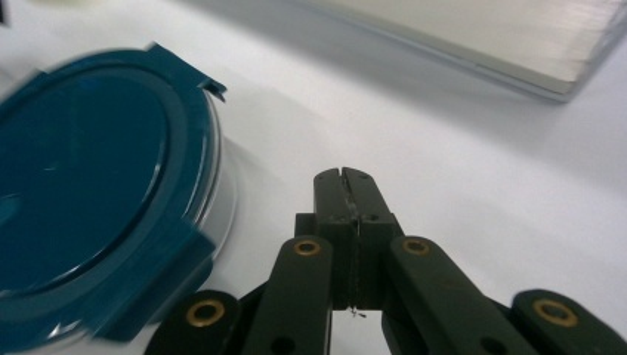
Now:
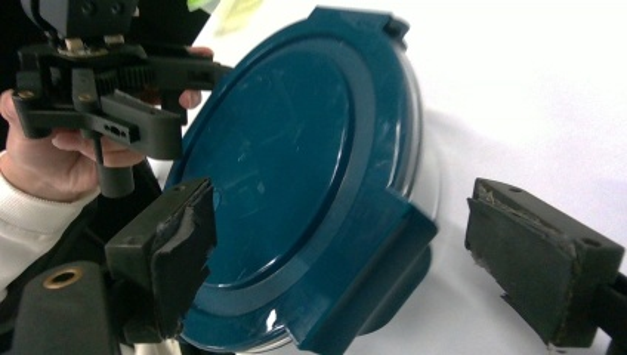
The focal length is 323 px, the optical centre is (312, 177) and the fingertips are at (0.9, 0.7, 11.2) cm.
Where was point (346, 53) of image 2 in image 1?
[171, 97]
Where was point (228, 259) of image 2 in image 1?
[21, 265]
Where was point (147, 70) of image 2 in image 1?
out of view
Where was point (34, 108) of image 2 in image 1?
out of view
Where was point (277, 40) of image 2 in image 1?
[109, 60]
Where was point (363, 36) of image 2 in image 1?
[188, 88]
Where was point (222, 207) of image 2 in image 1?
[23, 214]
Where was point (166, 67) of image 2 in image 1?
out of view
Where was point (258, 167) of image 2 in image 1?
[68, 180]
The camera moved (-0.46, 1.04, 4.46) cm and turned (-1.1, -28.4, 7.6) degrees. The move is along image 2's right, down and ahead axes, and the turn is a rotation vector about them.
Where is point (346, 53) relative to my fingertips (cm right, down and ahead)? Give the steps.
Match in image 1: (171, 97)
Lens distortion: small
Corrected for the turn = (171, 97) rotated by (1.1, 28.4, -7.6) degrees = (330, 105)
Shift in y = 105 - 53 = 52 px
Pixels from centre = 105 - 177 = -72 px
Depth = (focal length * move down - pixels from centre * move ahead) / shift = (323 * 1.04 - (-72) * 4.46) / 52 = (335.92 - (-321.12)) / 52 = 657.04 / 52 = 12.6 cm
Right of the camera = (x - centre x) * depth / focal length = (346 - 312) * 12.6 / 323 = 1.3 cm
Down from the camera = (y - centre y) * depth / focal length = (53 - 177) * 12.6 / 323 = -4.8 cm
Offset = (right, down, depth) - fingertips = (1.3, -4.8, 12.6) - (0.9, 0.7, 11.2) = (0.4, -5.5, 1.4) cm
Is that point where the fingertips would close? no
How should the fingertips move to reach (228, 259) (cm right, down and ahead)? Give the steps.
Match in image 1: (21, 265)
Lens distortion: small, but the parallax is too slight for a reliable depth
Depth ~ 12.6 cm
Right of the camera = (x - centre x) * depth / focal length = (228 - 312) * 12.6 / 323 = -3.3 cm
Down from the camera = (y - centre y) * depth / focal length = (259 - 177) * 12.6 / 323 = 3.2 cm
Offset = (right, down, depth) - fingertips = (-3.3, 3.2, 12.6) - (0.9, 0.7, 11.2) = (-4.2, 2.5, 1.4) cm
Is that point where the fingertips would close? no
